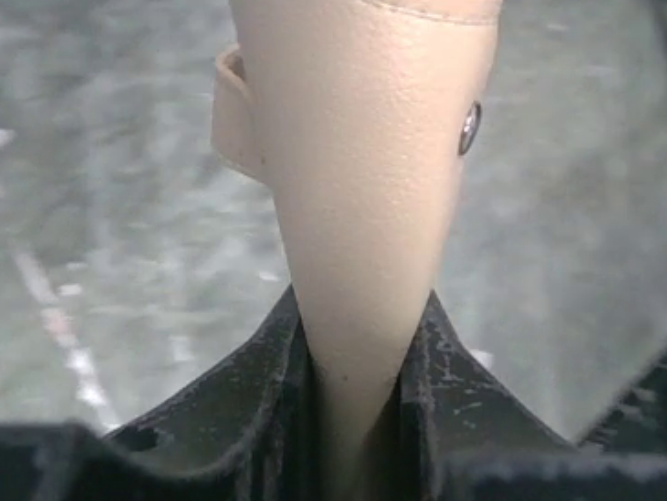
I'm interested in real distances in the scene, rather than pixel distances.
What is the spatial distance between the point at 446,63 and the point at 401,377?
39 millimetres

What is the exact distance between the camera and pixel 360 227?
0.285ft

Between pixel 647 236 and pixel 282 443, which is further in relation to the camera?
pixel 647 236

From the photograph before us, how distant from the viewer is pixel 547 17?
1.543 ft

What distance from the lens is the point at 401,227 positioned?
8.8 centimetres

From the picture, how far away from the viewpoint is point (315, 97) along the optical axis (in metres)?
0.080

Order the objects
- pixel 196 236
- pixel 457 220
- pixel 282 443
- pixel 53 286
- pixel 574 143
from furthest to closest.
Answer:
pixel 574 143 → pixel 457 220 → pixel 196 236 → pixel 53 286 → pixel 282 443

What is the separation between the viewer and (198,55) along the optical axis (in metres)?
0.338

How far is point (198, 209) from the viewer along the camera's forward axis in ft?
1.079

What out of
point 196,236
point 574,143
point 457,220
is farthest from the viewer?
point 574,143

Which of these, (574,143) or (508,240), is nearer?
(508,240)

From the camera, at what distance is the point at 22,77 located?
0.299m

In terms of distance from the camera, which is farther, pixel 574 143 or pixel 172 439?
pixel 574 143

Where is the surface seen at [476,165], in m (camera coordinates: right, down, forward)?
(0.078, -0.046, 0.418)

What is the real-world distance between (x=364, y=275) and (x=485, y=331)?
0.326m

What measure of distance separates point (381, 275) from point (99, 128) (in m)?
0.246

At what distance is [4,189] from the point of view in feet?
0.952

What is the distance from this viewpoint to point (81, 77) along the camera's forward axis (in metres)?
0.310

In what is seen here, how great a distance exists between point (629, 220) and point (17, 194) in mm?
357

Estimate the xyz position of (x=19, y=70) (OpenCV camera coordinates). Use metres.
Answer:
(-0.115, -0.067, 0.299)

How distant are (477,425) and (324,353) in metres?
0.031

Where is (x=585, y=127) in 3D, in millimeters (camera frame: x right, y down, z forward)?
(157, -77, 474)

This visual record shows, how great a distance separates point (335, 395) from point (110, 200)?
23.7cm
